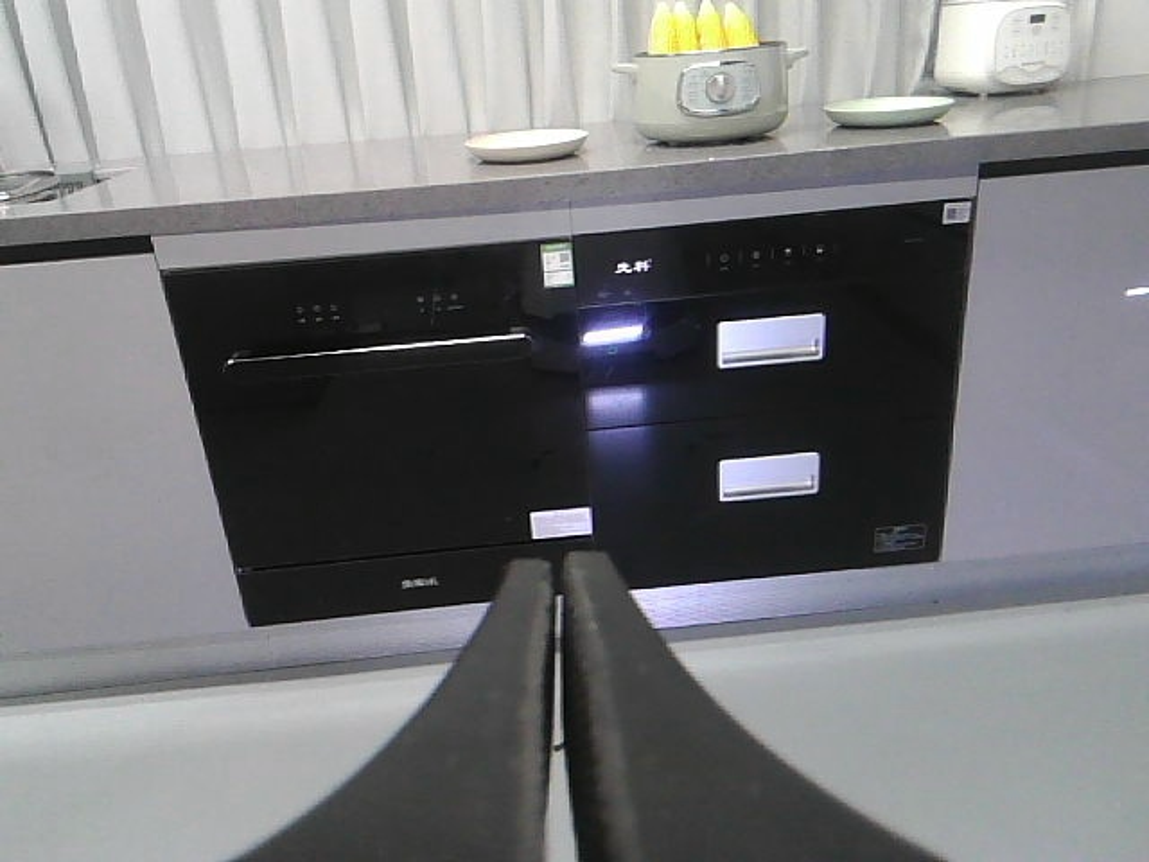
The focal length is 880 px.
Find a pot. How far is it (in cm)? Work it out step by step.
Location: (695, 97)
Edge pixels: (709, 51), (718, 140)
Size in the image = √((718 − 709)² + (140 − 51)²) = 89 px
Actual size ≈ 12.5 cm
Depth = focal length × actual size ÷ size in the image = 880 × 12.5 ÷ 89 = 123.6 cm
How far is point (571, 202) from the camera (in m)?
1.24
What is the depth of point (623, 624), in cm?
9.6
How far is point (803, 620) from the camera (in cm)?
155.1
